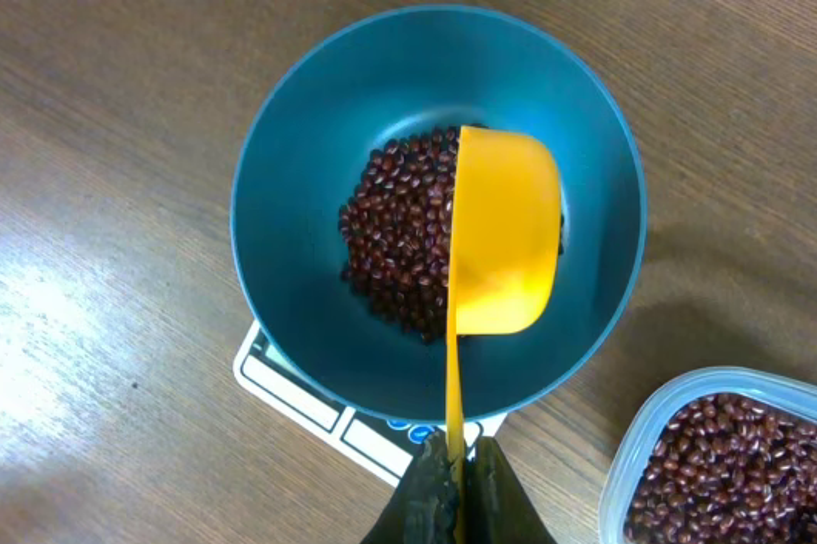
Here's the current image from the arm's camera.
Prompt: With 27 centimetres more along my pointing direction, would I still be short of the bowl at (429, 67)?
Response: No.

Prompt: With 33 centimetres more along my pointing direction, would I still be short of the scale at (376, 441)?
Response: No.

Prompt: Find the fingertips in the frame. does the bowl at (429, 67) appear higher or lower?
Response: Higher.

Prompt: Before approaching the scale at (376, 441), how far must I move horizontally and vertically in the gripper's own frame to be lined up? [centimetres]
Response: 5.3 to the left, 13.5 down

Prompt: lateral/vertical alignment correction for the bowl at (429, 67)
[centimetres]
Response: 1.9 to the left, 6.3 up

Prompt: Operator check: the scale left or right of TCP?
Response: left

